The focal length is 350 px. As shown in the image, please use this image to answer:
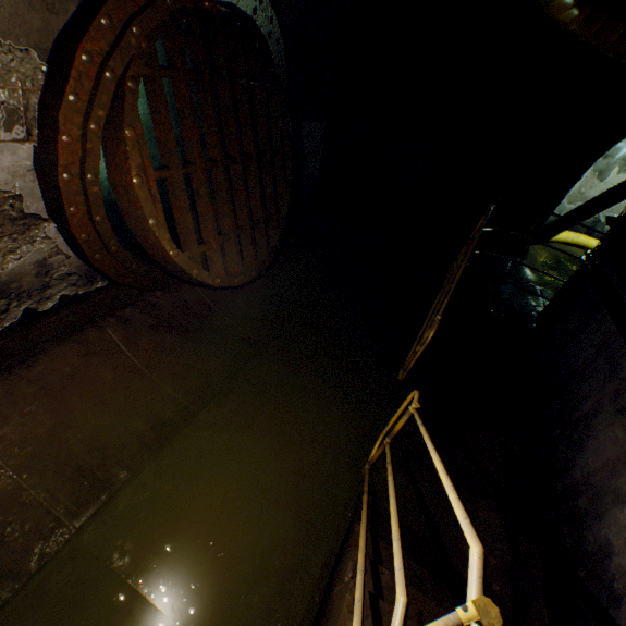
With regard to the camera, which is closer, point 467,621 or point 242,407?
point 467,621

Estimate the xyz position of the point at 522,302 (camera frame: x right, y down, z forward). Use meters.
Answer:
(3.38, -0.19, 5.78)

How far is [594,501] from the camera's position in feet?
8.87

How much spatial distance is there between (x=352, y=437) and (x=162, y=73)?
3.85 m

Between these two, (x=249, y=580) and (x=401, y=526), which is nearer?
(x=249, y=580)

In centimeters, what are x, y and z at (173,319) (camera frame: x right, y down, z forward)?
(-165, 7, 405)

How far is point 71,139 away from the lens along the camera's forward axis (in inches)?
87.1

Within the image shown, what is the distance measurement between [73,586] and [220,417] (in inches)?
63.2

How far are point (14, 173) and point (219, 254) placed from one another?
165 centimetres

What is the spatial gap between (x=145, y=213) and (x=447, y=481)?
100 inches

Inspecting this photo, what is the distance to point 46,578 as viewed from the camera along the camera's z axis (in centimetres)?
233

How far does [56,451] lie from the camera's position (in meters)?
2.74

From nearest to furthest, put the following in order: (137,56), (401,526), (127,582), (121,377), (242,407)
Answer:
1. (137,56)
2. (127,582)
3. (401,526)
4. (121,377)
5. (242,407)

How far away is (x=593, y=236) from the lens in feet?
40.5

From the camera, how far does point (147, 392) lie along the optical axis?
11.1ft

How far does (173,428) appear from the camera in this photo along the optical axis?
3246 millimetres

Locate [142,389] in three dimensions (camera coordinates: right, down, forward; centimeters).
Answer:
(-168, 74, 339)

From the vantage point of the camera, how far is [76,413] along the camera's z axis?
2.98 meters

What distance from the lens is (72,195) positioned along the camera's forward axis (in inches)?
96.1

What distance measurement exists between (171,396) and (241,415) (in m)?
0.74

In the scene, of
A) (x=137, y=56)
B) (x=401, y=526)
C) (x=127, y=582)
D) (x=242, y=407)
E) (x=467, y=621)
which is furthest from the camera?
(x=242, y=407)

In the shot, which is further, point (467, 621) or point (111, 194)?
point (111, 194)

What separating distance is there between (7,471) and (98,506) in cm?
70
